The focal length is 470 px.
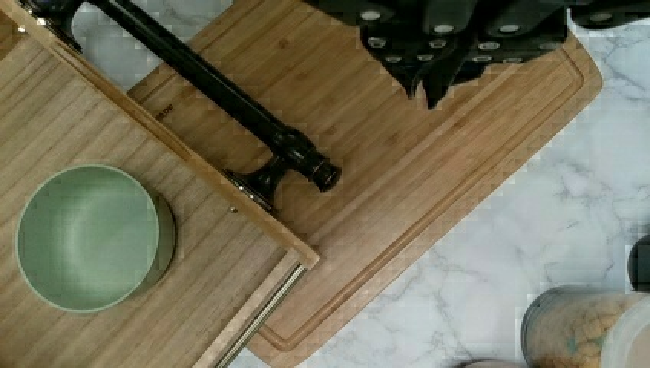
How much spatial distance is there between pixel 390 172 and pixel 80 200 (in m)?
0.357

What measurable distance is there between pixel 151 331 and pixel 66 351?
96 millimetres

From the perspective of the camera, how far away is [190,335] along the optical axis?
0.516 metres

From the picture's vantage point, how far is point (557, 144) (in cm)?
51.8

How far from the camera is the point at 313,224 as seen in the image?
51.4 centimetres

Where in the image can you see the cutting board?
(428, 167)

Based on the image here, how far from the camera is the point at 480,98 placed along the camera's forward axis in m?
0.533

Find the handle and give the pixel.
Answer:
(213, 85)

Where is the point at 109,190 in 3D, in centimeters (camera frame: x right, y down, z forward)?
(-25.9, 1.4, 55.2)

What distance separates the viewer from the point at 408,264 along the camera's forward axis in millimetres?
491

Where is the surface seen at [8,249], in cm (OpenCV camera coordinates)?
(-37.7, 8.2, 55.1)

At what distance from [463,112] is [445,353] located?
257 millimetres

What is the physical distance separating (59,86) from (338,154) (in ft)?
1.179

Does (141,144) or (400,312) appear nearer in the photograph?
(400,312)

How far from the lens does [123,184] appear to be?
1.801ft

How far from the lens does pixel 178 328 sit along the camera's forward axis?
0.518m

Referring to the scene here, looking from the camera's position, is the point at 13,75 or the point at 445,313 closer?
the point at 445,313

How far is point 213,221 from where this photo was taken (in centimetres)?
54.3
